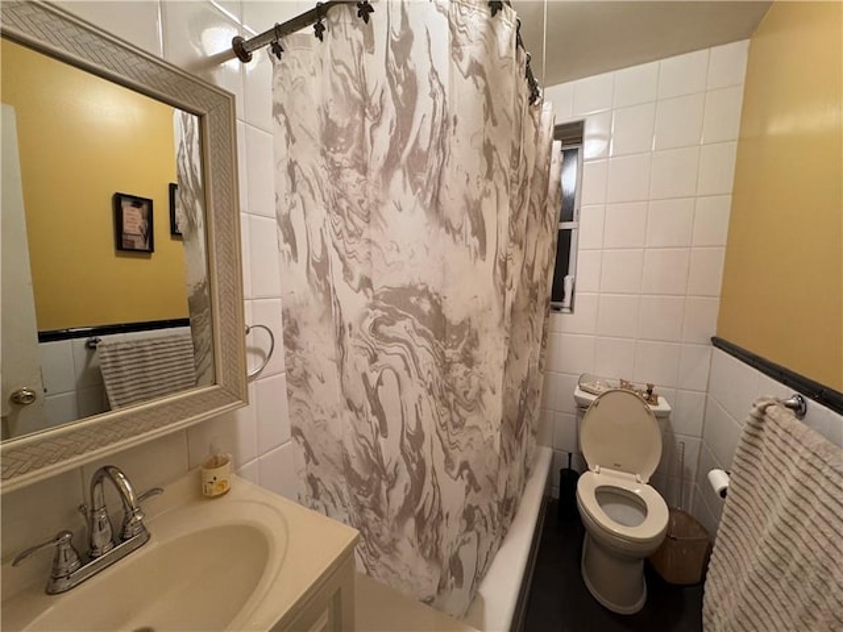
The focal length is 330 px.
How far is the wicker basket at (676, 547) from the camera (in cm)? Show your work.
Edges: (697, 519), (669, 583)
Real size ≈ 31.8 cm
Size in pixels = √((697 − 669)² + (583 − 519)²) = 70 px
Distance from the camera = focal length × real size / size in pixels = 330 × 31.8 / 70 = 149.9 cm
